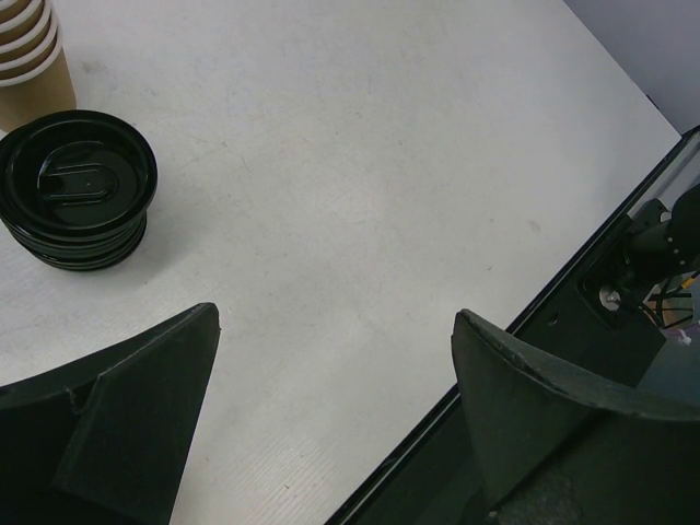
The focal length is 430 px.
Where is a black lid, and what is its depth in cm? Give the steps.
Location: (79, 174)
Edge pixels: (78, 111), (78, 269)
Apparent span = 269 − 111 = 158 px
True span ≈ 11.1 cm
Depth = focal length × true span ÷ apparent span = 430 × 11.1 ÷ 158 = 30.2 cm
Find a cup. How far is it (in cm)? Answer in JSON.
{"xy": [25, 44], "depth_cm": 26.6}
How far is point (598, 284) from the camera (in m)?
0.486
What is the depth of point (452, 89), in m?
0.512
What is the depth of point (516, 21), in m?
0.585
